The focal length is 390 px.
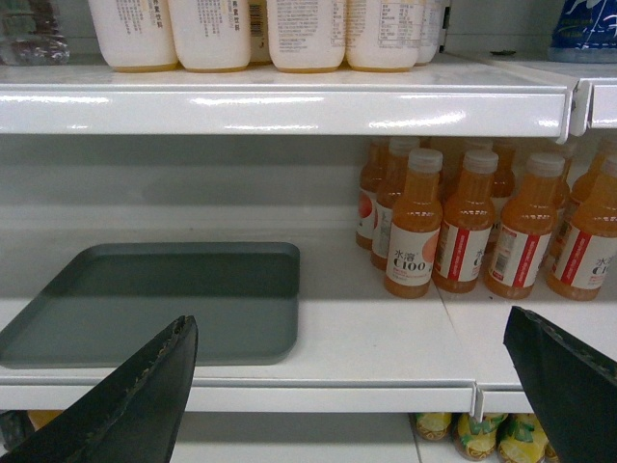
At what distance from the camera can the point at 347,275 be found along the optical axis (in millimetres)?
578

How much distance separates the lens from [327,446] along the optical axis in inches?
24.93

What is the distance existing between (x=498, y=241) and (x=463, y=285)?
0.07 m

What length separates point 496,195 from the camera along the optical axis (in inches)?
20.37

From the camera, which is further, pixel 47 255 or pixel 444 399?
pixel 47 255

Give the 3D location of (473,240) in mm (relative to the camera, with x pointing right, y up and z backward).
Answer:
(201, -3, -493)

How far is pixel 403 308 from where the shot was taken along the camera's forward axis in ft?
1.69

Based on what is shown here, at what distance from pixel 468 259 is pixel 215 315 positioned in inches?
13.12

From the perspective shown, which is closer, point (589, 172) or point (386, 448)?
point (589, 172)

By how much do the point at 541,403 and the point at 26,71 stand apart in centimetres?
43.8

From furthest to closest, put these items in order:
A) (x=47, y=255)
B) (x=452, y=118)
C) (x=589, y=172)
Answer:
(x=47, y=255)
(x=589, y=172)
(x=452, y=118)

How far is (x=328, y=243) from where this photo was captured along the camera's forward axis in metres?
0.64

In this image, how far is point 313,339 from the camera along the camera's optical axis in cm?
45.6

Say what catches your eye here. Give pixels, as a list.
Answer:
- tray (183, 304)

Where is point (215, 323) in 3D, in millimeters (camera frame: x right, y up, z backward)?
(-122, -104, -473)

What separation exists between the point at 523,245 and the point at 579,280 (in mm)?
94

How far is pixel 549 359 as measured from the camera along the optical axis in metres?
0.08

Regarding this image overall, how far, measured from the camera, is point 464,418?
2.011 ft
